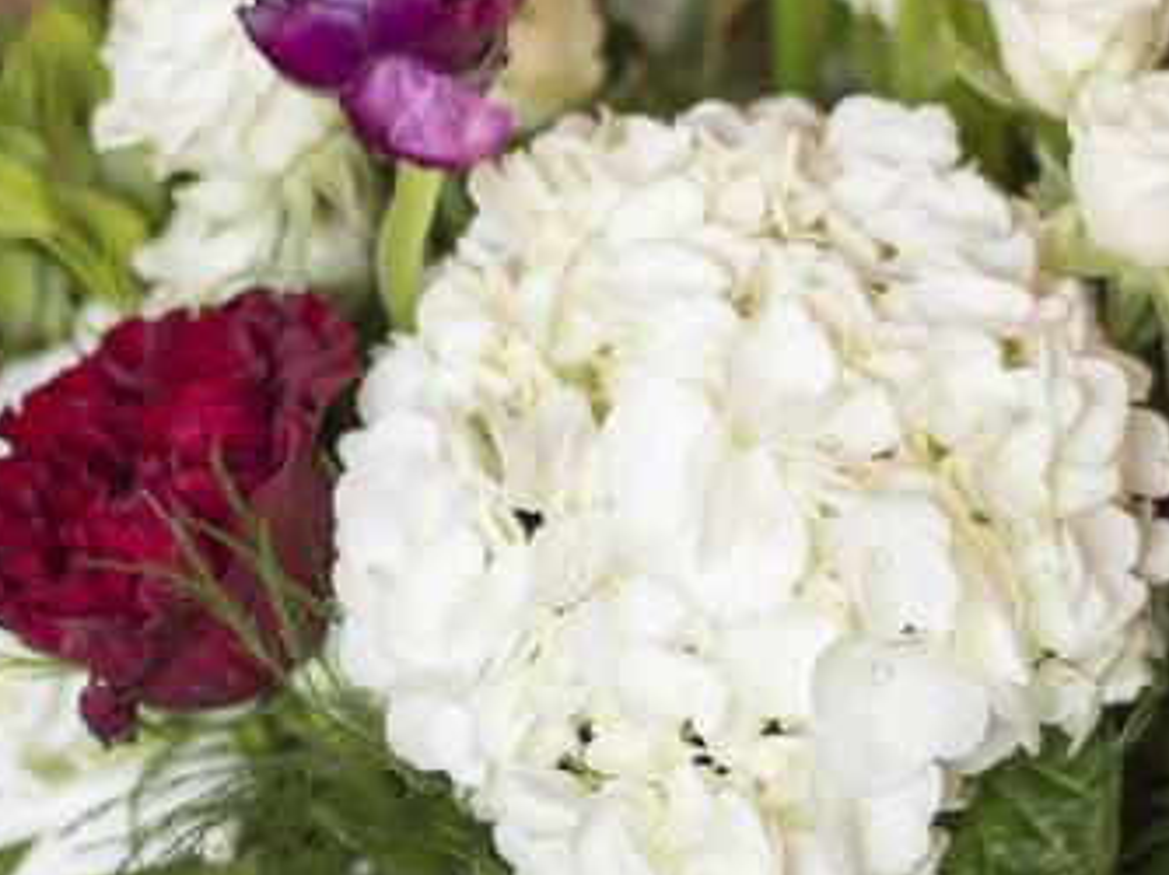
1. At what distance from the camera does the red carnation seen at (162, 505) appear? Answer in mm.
941mm
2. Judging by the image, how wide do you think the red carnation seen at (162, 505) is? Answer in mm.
71mm
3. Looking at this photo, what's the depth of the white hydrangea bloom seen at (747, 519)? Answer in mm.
917mm
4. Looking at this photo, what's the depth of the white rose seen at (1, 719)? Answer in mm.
998mm
